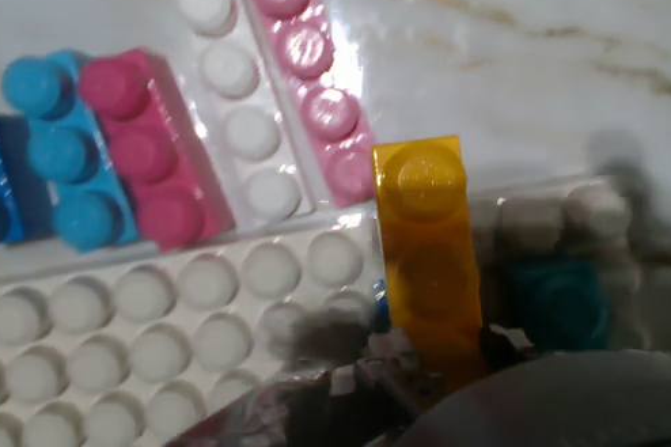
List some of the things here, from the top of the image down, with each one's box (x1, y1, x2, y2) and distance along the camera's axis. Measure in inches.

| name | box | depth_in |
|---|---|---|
| magenta toy brick | [77, 49, 234, 250] | 10.6 |
| blue toy brick | [1, 50, 139, 251] | 10.7 |
| blue toy brick | [505, 255, 610, 352] | 10.0 |

